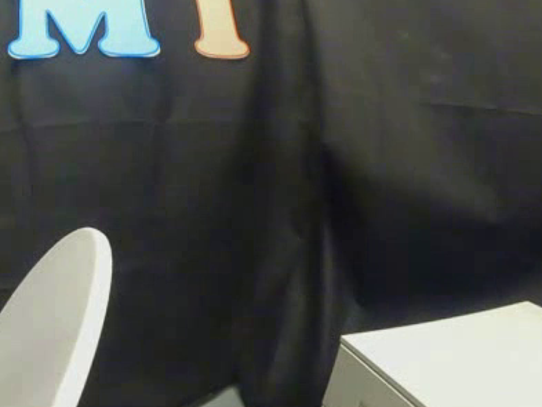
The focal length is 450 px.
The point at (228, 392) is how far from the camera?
Depth: 131.8 cm.
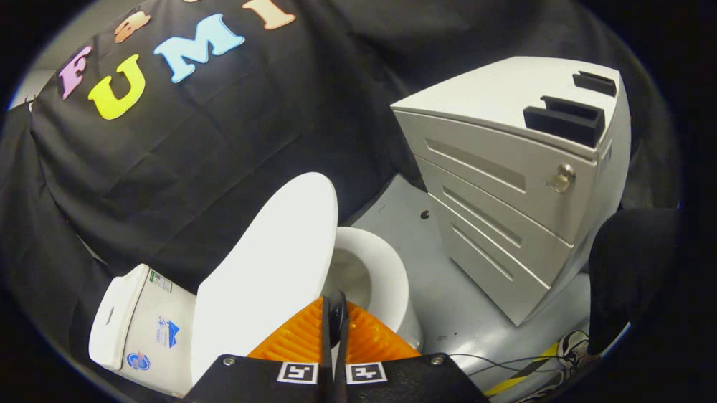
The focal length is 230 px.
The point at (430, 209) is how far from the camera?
Depth: 94.4 cm.
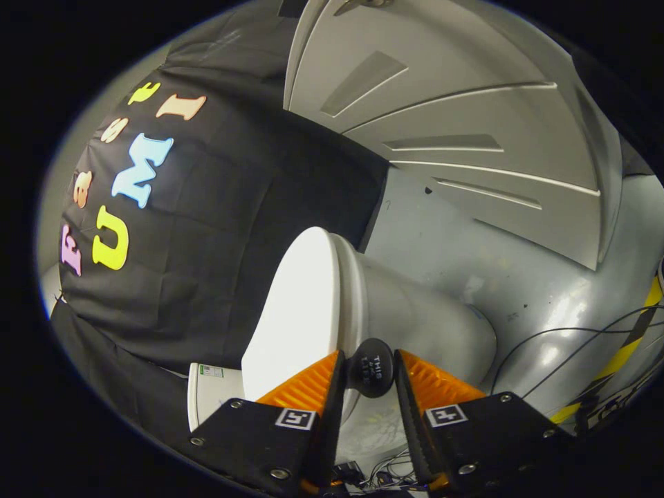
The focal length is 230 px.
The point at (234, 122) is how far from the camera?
Depth: 82.0 cm.
